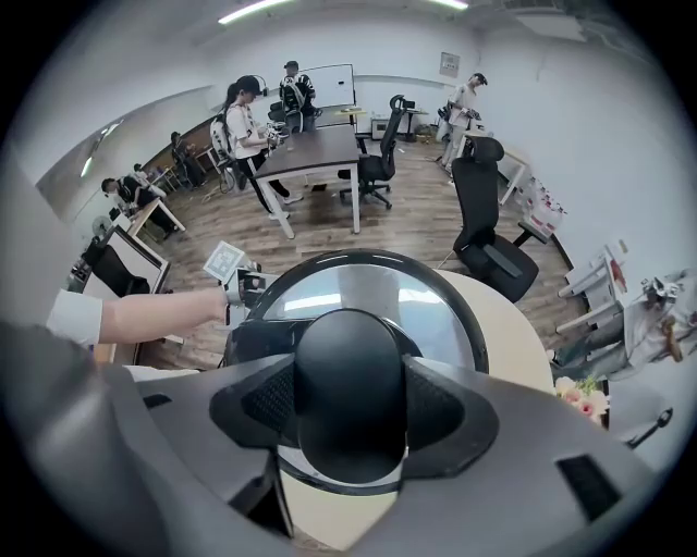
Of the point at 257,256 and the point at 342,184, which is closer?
the point at 257,256

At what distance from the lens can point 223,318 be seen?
0.848 feet

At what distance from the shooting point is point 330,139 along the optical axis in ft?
4.253

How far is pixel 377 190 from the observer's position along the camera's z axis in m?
2.026

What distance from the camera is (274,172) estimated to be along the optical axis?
1017 millimetres

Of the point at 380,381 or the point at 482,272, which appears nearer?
the point at 380,381

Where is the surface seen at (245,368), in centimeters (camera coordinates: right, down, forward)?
(-6.2, 5.3, 7.9)

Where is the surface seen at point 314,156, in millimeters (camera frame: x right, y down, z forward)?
(-290, -947, 1091)

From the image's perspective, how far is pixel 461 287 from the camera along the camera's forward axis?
0.497 metres

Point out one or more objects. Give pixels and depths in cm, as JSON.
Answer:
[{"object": "lid", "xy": [376, 292], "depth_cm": 13.1}, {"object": "black knob", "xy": [349, 359], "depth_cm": 8.7}]

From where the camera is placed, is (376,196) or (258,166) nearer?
(258,166)

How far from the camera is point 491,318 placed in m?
0.433

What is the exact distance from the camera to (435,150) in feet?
9.412

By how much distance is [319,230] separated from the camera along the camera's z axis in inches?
67.80

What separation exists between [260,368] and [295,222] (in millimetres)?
1965

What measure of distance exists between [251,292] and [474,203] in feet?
3.941

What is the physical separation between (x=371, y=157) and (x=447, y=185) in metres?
1.299
